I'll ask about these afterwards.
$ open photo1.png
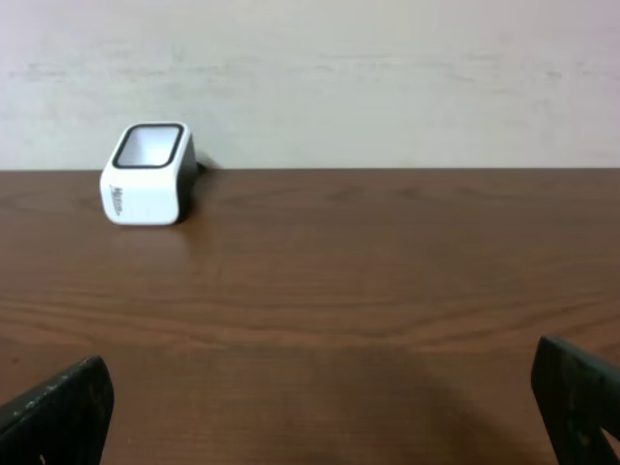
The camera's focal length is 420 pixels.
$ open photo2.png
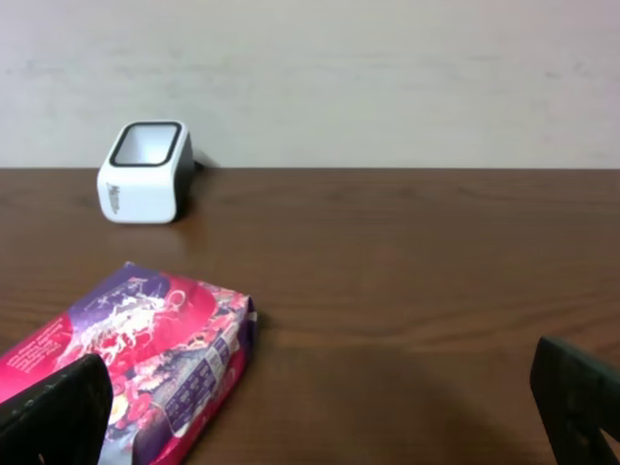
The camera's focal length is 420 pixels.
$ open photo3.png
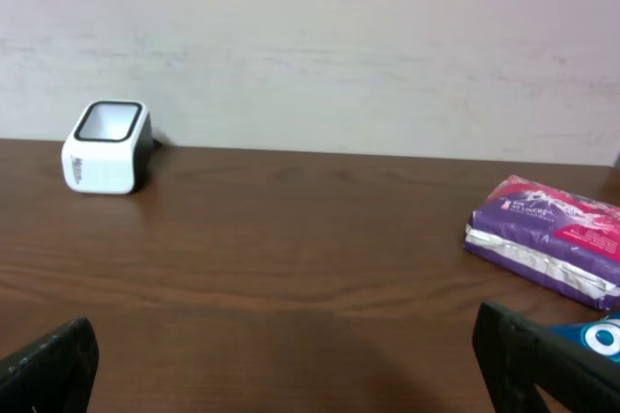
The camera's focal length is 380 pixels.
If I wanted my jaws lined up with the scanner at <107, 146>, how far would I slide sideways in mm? left 200 millimeters
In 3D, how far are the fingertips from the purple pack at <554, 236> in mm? 353 millimeters
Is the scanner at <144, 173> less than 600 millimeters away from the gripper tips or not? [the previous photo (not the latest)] yep
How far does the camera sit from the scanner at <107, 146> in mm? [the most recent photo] 441 millimeters
